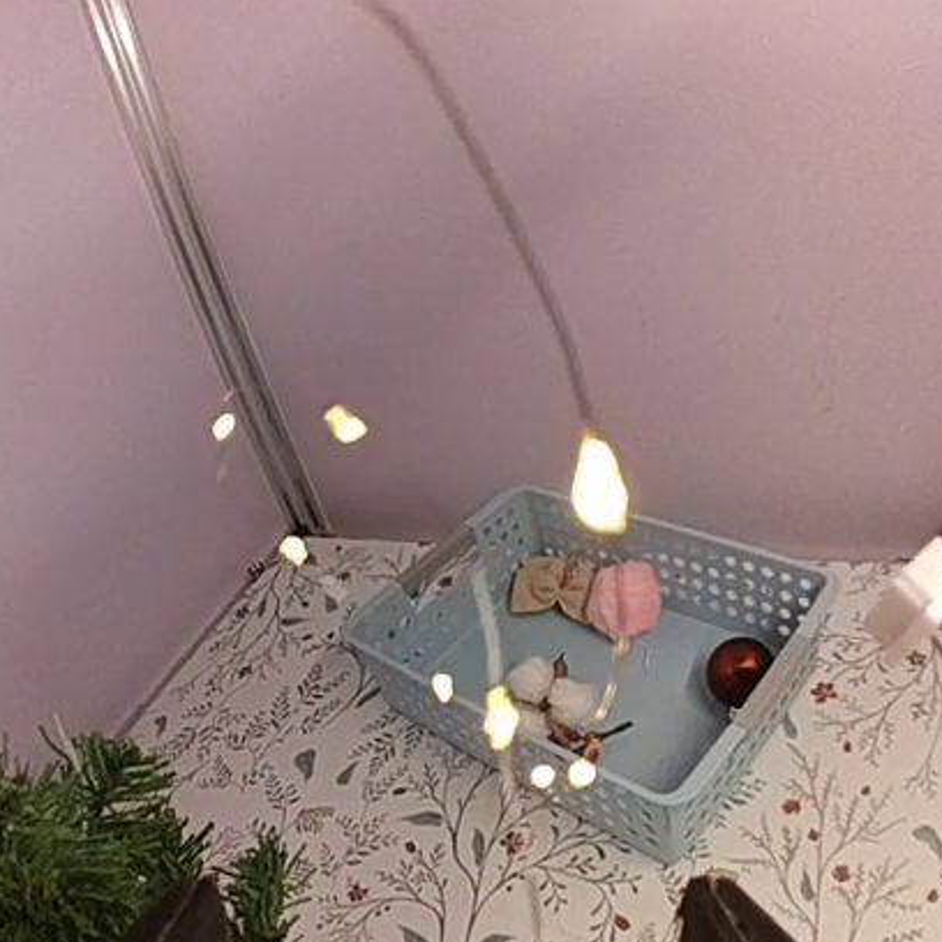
- For the red ball to be deleted by the crop, which half of the frame should be trimmed off, left or right?
1. right 2. left
- 1
- Measuring sideways from the blue basket seen at (670, 804), which edge of the frame, left or right, could a ruler reach in the shortest distance?
1. right 2. left
- 1
- Scanning this image right to left, as in Arabic, would you reach the red ball before or after the centre?
1. before 2. after
- 1
- To spot the blue basket seen at (670, 804) near the end of an edge-to-edge sweep of the photo, should the sweep begin at the right or left edge?
1. left 2. right
- 1
